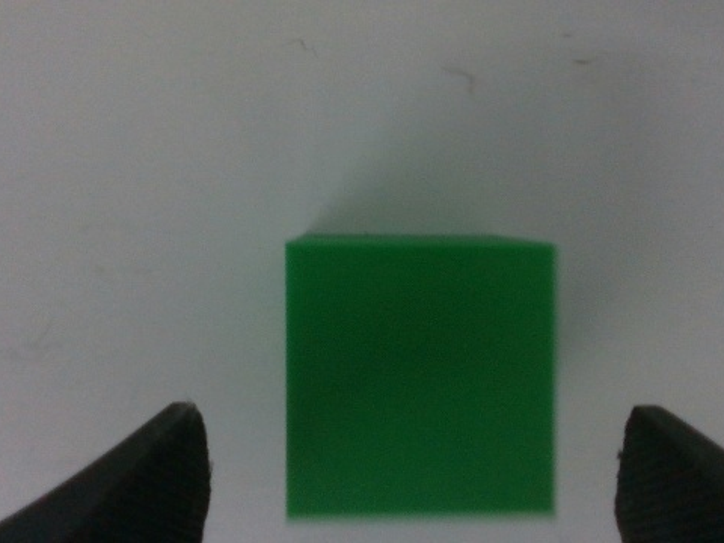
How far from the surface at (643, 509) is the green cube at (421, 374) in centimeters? Roughly 4.6 cm.
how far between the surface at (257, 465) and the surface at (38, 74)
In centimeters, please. Roughly 11.0 cm in a straight line.
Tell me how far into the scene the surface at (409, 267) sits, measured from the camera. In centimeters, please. I'd say 13.4 cm.
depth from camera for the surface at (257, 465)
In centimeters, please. Maybe 17.7 cm.
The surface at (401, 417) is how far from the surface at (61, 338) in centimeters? About 9.0 cm.
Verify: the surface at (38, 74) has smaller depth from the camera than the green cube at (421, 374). Nope.
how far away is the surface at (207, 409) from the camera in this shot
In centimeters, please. 17.6 cm from the camera.
